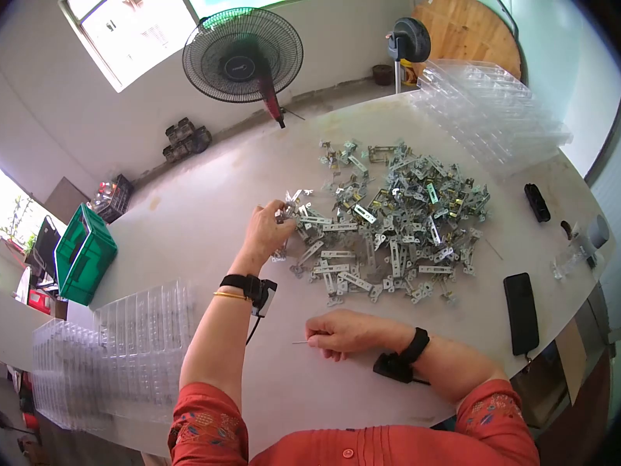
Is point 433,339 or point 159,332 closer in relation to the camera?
point 433,339

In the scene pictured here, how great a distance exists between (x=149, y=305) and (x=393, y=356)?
57.2 centimetres

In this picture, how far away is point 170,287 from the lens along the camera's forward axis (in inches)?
19.84

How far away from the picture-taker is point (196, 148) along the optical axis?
7.515 feet

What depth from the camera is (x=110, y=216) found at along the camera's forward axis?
2.089 m

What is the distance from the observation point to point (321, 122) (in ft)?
2.418

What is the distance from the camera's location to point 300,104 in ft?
7.048

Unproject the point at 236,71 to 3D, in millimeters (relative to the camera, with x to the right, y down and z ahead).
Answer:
(-247, -568, 671)

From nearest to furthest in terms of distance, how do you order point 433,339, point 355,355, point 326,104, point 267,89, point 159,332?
point 433,339 → point 355,355 → point 159,332 → point 267,89 → point 326,104

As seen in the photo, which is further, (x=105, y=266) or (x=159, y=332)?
(x=105, y=266)

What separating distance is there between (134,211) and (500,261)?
116.7cm

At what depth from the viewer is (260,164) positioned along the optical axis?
70.9 centimetres

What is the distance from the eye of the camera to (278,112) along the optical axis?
100.6cm

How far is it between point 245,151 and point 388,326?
27.73 inches

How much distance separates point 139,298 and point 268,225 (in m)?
0.429

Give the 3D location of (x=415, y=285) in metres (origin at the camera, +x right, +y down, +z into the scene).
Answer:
(0.205, 0.100, 0.425)

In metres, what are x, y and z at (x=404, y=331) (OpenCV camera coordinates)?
(0.144, 0.147, 0.322)

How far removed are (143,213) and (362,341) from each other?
84.8 cm

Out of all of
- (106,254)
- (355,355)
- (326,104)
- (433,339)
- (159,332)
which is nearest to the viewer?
(433,339)

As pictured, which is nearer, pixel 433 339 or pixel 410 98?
pixel 433 339

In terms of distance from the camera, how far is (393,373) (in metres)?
0.334

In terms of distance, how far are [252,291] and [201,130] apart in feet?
8.048

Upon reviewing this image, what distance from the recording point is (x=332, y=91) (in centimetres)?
220.4
